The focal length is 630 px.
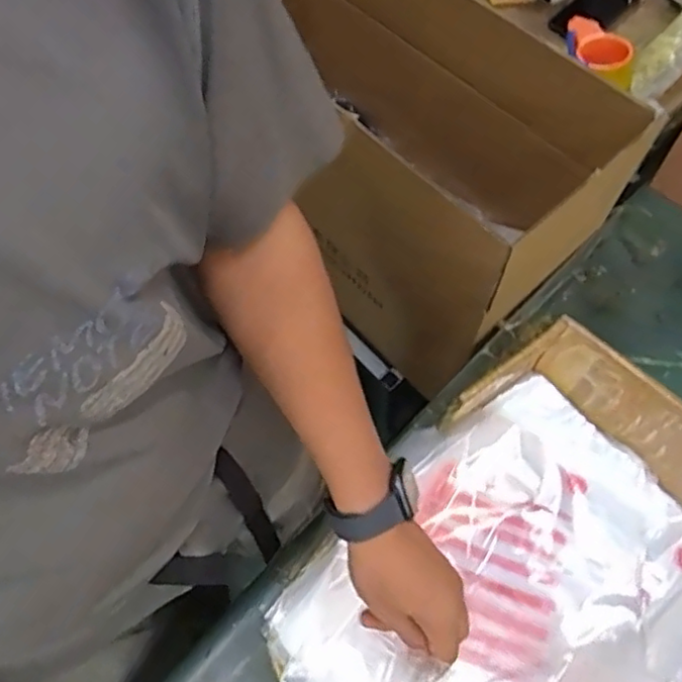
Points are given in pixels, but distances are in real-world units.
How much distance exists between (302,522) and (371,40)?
806 mm

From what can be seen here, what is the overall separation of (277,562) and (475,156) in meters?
0.71

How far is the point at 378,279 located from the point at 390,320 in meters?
0.10

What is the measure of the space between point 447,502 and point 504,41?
2.049 ft

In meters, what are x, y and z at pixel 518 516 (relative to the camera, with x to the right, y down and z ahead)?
(0.187, 0.181, 0.695)

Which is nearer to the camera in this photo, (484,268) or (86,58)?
(86,58)

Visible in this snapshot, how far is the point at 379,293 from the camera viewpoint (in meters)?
1.04

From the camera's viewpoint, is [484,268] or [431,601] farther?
[484,268]

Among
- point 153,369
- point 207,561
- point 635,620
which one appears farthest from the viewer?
point 635,620

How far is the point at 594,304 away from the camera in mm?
887

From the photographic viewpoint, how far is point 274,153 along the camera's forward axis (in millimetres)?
371

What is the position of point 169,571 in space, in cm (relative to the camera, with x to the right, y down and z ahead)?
(-13.6, 17.8, 52.6)

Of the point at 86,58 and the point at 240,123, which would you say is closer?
the point at 86,58

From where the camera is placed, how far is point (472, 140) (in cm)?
103.6

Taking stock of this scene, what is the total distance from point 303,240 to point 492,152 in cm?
69.1

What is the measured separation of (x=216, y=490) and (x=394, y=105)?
826 mm

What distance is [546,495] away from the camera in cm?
70.1

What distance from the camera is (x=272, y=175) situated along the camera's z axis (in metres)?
0.38

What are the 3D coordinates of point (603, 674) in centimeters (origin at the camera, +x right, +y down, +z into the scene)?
(24.3, 30.3, 62.9)

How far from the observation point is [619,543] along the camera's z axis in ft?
2.23

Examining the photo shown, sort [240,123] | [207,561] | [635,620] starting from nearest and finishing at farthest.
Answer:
[240,123] < [207,561] < [635,620]

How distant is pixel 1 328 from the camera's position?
207 millimetres

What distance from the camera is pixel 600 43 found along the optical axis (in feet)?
3.02
